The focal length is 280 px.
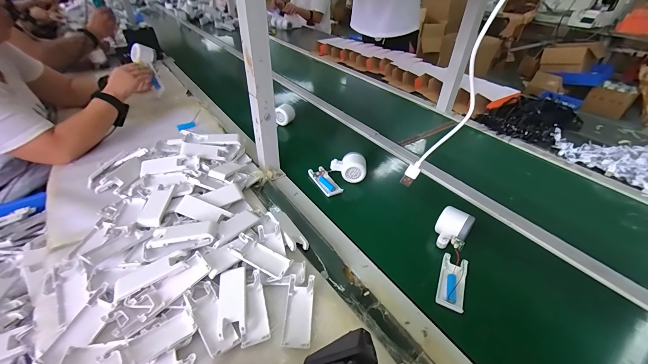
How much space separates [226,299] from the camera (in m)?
0.403

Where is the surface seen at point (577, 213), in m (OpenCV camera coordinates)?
(0.612, 0.075, 0.674)

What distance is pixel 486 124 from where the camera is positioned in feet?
2.998

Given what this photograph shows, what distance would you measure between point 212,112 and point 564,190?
1.055 m

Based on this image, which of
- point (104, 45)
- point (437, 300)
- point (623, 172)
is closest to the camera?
point (437, 300)

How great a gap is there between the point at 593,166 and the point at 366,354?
86.4 cm

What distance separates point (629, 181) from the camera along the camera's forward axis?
27.22 inches

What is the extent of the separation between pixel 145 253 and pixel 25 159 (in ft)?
1.737

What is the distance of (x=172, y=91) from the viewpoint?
97.7 centimetres

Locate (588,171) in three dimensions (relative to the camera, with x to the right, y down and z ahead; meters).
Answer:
(0.697, -0.029, 0.737)

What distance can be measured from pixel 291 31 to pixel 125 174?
1951 mm

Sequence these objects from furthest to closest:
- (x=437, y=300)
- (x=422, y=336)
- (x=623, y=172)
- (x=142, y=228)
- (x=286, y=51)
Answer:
(x=286, y=51)
(x=623, y=172)
(x=142, y=228)
(x=437, y=300)
(x=422, y=336)

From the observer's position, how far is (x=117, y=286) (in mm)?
406

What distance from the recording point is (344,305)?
423mm

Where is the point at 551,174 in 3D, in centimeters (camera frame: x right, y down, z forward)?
(59.4, -1.9, 73.0)

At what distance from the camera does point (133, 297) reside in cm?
38.6

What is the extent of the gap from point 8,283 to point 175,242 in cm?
29.6

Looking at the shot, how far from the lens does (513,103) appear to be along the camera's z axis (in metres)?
1.011

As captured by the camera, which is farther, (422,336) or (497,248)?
(497,248)

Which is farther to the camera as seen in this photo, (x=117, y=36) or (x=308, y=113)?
(x=117, y=36)

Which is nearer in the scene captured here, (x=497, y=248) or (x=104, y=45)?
(x=497, y=248)

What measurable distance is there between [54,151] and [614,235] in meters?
1.324

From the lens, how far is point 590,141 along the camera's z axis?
81.5 cm
